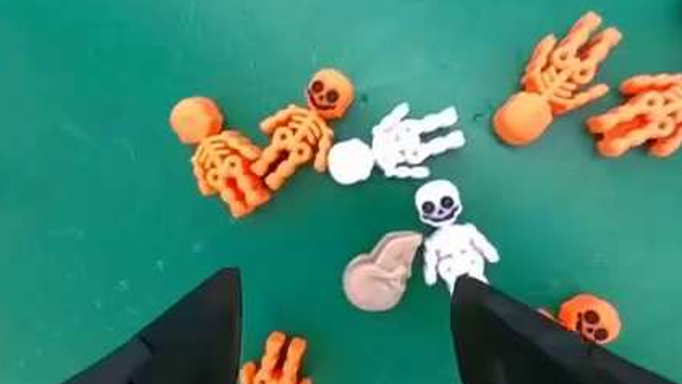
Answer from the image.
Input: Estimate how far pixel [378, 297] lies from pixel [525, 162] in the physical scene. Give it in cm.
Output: 5.3cm
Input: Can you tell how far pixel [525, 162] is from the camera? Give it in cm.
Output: 14.4cm
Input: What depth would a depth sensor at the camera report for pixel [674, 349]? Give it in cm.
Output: 14.1cm
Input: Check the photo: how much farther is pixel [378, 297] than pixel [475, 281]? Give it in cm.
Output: 3.8cm
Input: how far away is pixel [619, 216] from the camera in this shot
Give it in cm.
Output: 14.2cm
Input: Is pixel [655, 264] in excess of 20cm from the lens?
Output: No
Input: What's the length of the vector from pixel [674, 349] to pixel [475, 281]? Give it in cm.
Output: 7.6cm
